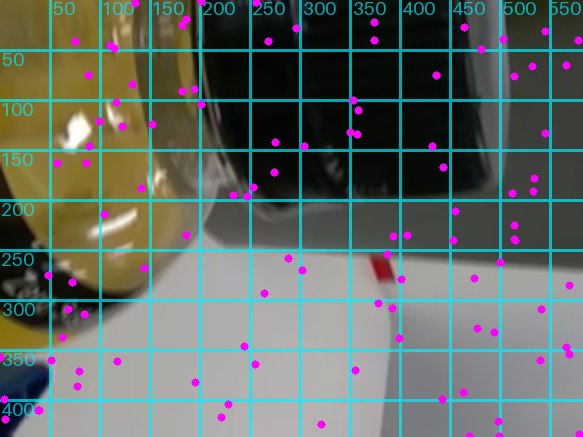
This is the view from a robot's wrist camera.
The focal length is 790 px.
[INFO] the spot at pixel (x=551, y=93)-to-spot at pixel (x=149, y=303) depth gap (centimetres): 6
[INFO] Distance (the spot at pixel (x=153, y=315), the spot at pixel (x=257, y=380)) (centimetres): 14
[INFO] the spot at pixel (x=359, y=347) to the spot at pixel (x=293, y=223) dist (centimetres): 34
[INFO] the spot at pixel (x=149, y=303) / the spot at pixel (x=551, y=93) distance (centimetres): 22
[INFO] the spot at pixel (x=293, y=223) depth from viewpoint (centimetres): 43
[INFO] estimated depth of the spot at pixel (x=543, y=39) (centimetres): 34
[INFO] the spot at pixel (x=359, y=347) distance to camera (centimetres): 74
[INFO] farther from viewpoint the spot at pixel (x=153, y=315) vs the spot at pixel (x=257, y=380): spot at pixel (x=257, y=380)
